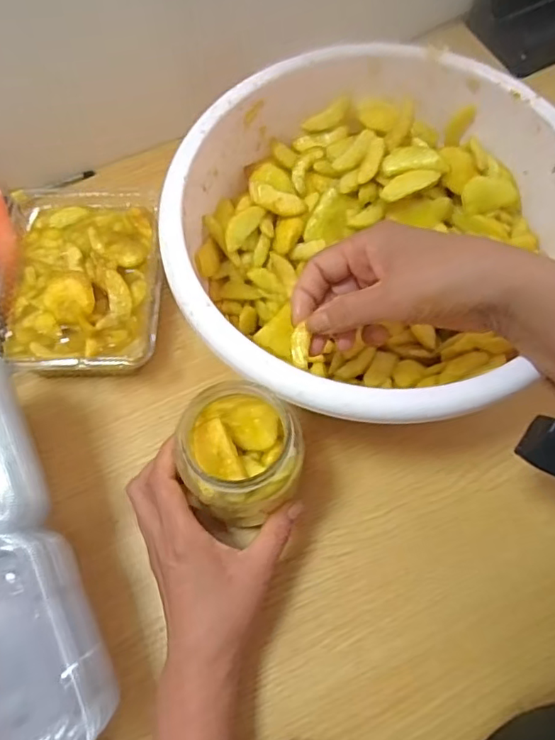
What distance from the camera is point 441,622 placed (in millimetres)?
386

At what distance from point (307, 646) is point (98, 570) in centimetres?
16.4

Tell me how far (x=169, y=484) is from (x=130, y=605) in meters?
0.111

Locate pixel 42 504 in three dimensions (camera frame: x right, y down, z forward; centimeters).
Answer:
(-15.5, 8.9, 35.5)

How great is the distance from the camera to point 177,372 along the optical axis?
0.473 metres

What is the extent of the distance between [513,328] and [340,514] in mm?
189

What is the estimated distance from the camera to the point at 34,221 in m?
0.486

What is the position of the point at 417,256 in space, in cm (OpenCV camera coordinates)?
(7.7, -6.2, 31.2)

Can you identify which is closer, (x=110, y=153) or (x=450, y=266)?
(x=450, y=266)

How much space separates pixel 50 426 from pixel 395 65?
0.398 m

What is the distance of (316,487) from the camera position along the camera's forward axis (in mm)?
426

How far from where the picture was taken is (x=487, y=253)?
296mm

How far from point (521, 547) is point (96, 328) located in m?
0.365

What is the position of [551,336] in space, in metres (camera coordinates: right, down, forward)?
(0.144, -0.017, 0.295)

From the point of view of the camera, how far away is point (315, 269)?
35.3cm

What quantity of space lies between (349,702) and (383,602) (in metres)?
0.070

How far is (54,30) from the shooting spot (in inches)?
23.01

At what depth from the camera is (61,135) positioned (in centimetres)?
61.9

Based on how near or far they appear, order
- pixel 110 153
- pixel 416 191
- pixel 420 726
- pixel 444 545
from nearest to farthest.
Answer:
pixel 420 726
pixel 444 545
pixel 416 191
pixel 110 153

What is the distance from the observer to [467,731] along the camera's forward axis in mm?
359

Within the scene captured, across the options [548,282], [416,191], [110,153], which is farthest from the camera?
[110,153]

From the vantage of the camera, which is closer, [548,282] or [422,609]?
[548,282]

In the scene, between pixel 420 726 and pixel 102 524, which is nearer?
pixel 420 726
